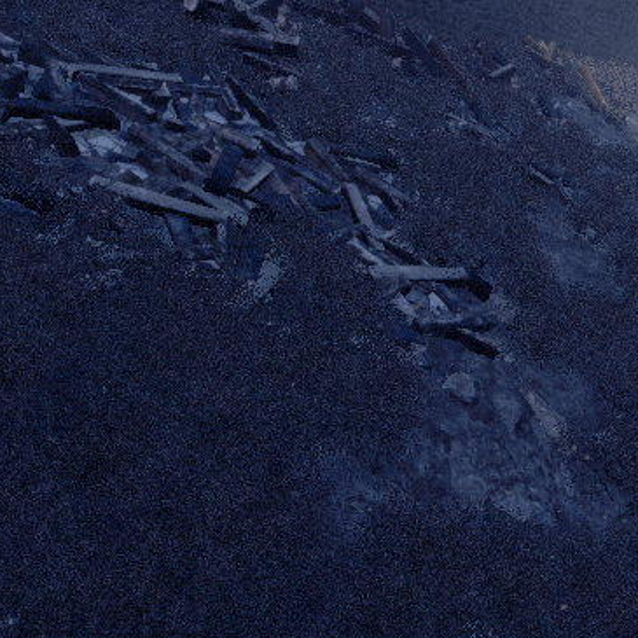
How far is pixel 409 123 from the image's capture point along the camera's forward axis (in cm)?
1008

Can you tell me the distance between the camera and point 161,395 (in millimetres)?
3750

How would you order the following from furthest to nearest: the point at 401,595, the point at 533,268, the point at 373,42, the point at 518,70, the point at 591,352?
the point at 518,70 > the point at 373,42 > the point at 533,268 > the point at 591,352 > the point at 401,595

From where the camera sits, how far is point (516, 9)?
15798mm

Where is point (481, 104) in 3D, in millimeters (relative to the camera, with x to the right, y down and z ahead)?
(3328, -4402, 11715)

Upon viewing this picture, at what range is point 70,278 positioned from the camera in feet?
14.5

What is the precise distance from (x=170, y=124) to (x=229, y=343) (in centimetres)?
374

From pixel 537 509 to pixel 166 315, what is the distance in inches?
142

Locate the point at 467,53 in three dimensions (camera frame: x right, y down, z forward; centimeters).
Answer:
(359, -643, 1387)

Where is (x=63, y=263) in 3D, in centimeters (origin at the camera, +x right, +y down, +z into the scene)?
(-201, -43, 438)

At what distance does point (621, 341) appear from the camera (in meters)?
6.89

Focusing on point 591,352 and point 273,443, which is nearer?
point 273,443

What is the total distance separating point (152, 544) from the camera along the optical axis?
3182mm

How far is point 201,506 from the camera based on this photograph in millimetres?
3438

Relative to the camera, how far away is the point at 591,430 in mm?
5981

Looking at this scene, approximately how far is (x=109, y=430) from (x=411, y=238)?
4304 millimetres

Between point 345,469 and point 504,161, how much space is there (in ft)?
23.4

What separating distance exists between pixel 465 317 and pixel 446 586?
10.4ft

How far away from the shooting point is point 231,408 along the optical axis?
395cm

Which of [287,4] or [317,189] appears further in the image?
[287,4]

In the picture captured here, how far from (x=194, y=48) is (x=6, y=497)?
704 centimetres

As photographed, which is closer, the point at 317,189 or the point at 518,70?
the point at 317,189

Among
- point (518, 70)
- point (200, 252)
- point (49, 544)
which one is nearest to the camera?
point (49, 544)
